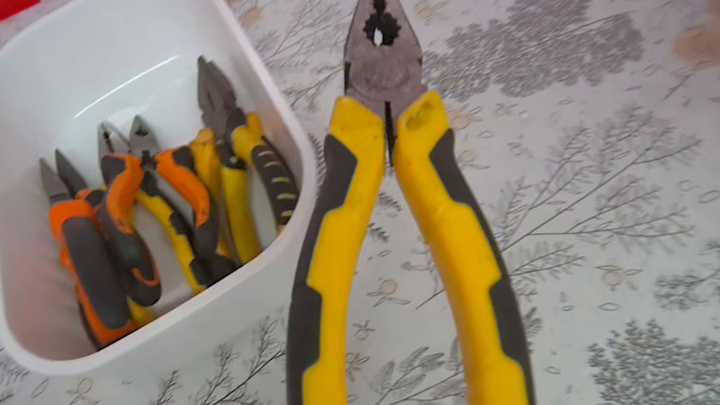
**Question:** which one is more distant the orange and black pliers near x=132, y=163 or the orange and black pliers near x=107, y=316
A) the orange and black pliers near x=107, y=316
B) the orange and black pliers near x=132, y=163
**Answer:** B)

